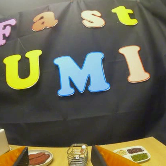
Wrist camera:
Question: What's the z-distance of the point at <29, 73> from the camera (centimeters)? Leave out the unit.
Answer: 85.6

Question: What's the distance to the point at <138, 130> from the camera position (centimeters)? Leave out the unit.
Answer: 74.0

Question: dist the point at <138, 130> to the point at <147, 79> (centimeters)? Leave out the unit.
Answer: 37.5

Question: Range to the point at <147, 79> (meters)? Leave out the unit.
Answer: 0.797

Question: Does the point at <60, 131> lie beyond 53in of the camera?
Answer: No.

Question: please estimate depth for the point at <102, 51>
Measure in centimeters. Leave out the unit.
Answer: 85.5

